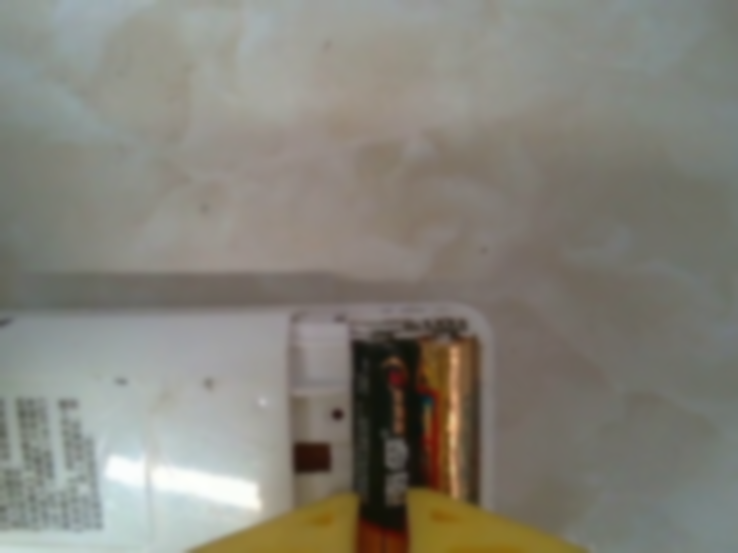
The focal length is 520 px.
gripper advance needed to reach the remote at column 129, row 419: 5 mm
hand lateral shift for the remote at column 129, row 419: Left 44 mm
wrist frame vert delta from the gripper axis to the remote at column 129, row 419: Up 17 mm
